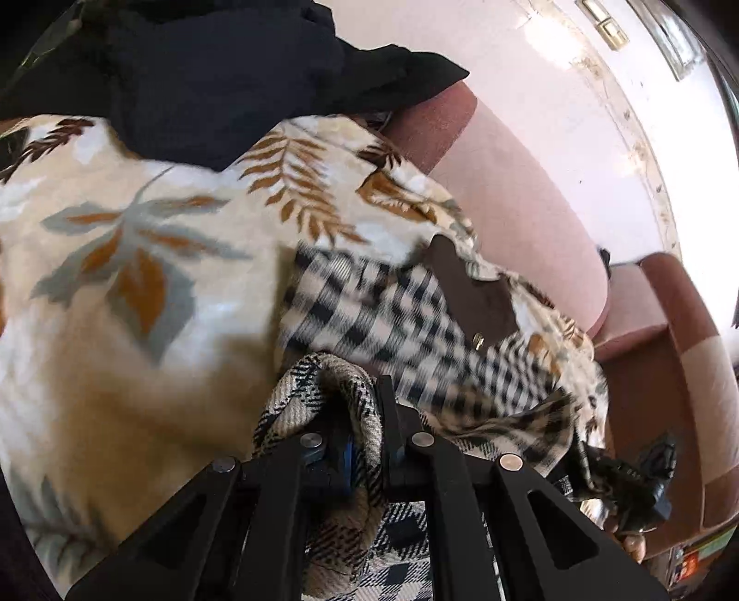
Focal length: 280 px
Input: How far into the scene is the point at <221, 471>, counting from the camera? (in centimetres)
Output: 6.1 centimetres
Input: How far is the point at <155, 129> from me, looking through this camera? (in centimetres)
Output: 14.3 centimetres
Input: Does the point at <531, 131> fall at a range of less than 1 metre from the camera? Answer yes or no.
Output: yes
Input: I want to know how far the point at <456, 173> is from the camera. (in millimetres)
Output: 427 millimetres
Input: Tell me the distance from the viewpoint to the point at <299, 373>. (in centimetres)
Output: 10.8 centimetres
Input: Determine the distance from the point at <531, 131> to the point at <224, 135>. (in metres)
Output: 0.736 metres
